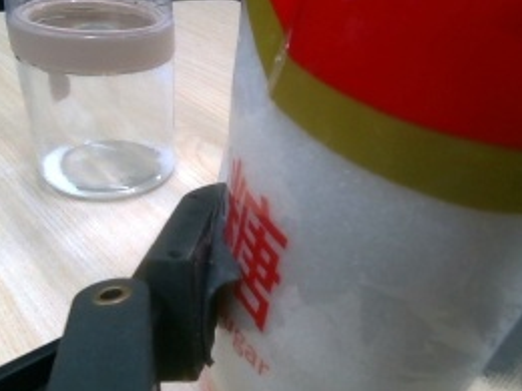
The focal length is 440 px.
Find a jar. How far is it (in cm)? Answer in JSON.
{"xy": [91, 87], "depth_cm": 20.8}
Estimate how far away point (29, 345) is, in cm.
16.8
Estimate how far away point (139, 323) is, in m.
0.063
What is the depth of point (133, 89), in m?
0.220
